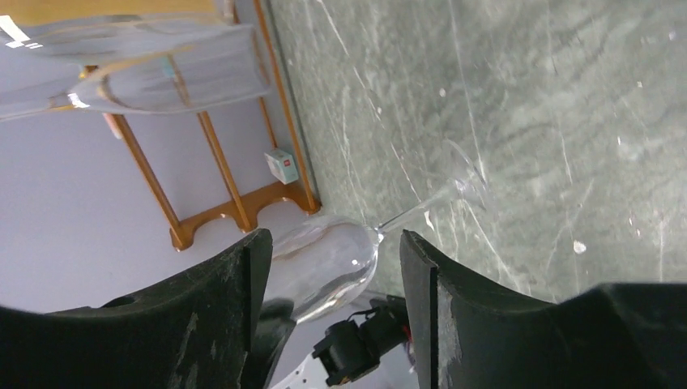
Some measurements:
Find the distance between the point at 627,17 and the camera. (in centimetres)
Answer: 16.9 centimetres.
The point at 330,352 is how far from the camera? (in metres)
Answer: 0.546 metres.
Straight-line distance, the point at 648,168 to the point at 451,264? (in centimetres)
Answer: 15.8 centimetres.
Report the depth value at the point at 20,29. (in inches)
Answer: 9.8 inches.
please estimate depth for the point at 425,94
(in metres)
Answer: 0.321 metres.
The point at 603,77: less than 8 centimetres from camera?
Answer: No.
